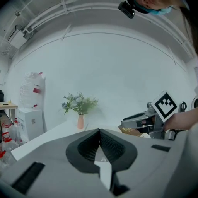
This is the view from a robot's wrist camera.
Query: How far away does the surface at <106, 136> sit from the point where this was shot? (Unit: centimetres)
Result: Roughly 8.0 centimetres from the viewpoint.
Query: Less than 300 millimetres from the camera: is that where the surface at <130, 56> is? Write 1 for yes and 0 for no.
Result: 0
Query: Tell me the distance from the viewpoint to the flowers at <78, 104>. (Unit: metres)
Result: It's 0.430 metres away.
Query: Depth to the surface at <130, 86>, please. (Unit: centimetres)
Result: About 63.2 centimetres.
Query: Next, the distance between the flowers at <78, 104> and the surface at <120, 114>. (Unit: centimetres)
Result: Best guess: 45.8 centimetres.
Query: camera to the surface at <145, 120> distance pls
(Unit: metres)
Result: The surface at <145, 120> sits about 0.155 metres away.
